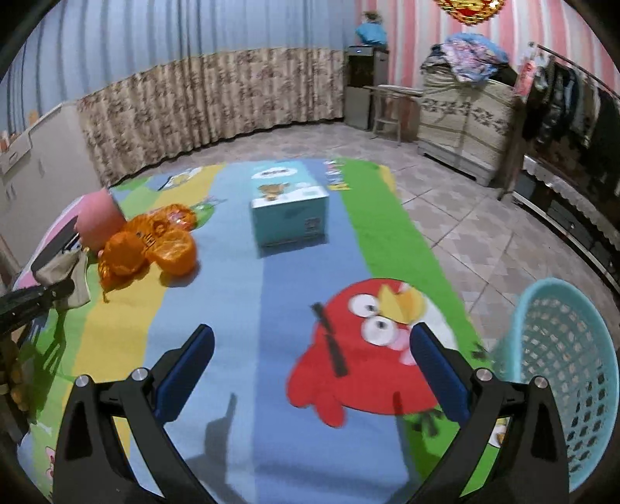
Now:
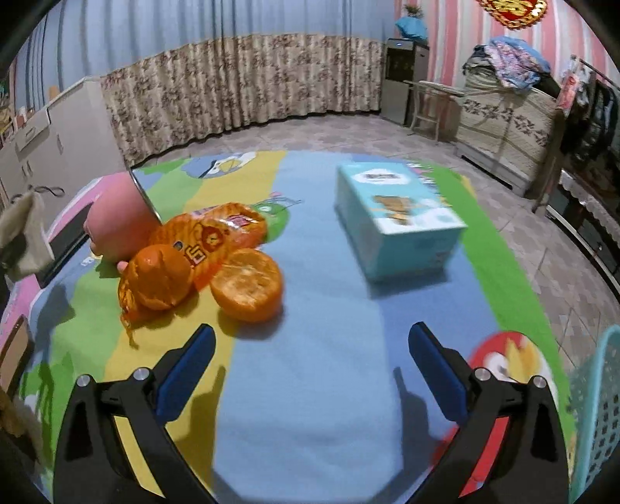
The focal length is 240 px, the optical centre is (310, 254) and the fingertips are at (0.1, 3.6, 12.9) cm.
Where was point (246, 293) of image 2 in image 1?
[171, 254]
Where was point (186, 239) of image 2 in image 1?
[143, 230]
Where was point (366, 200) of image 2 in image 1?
[253, 189]
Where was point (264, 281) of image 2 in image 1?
[183, 246]
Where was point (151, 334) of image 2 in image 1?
[118, 292]
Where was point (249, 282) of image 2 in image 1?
[174, 247]
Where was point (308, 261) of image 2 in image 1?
[220, 236]
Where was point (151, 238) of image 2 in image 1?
[121, 232]
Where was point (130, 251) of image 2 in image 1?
[107, 242]
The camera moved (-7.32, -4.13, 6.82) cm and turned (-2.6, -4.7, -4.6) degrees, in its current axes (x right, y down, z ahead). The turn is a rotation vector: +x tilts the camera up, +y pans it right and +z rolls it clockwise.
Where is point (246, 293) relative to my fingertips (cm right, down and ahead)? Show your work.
In image 1: (171, 254)
Lens distortion: noticeable, but triangulation still works here
Without the rotation = (171, 254) rotated by (2.6, 4.7, 4.6) degrees = (197, 233)
Disparity in y = 233 − 293 = -60 px
Pixels from centre = 233 − 254 = -21 px
Depth = (focal length × move down − pixels from centre × move ahead) ÷ disparity = (240 × (-4.13) − (-21) × 6.82) ÷ (-60) = (-991.2 − (-143.22)) ÷ (-60) = -847.98 ÷ (-60) = 14.1 cm
Right of the camera ≈ -3.9 cm
Down from the camera ≈ 2.4 cm
From the fingertips = (right, down, depth) − fingertips = (-3.9, 2.4, 14.1) − (0.1, 3.6, 12.9) = (-4.0, -1.2, 1.2) cm
Between the fingers? maybe
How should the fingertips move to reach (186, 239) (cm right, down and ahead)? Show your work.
In image 1: (143, 230)
Lens distortion: too large to triangulate
Depth ≈ 17.2 cm
Right of the camera ≈ -9.9 cm
Down from the camera ≈ -1.2 cm
From the fingertips = (right, down, depth) − fingertips = (-9.9, -1.2, 17.2) − (0.1, 3.6, 12.9) = (-10.0, -4.8, 4.3) cm
Between the fingers? no
